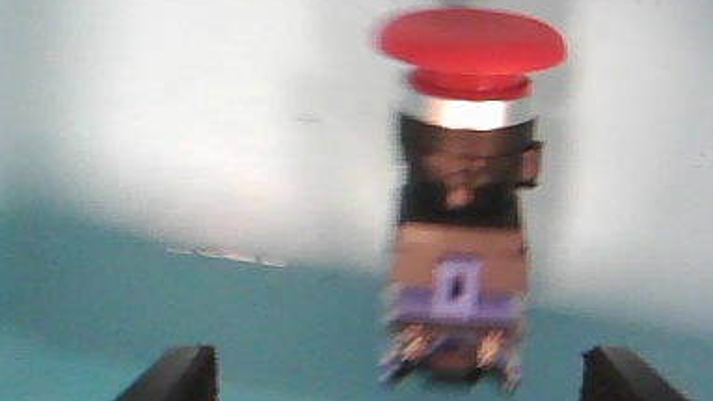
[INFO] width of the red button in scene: 18 millimeters
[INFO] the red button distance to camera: 173 millimeters
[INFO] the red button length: 35 millimeters
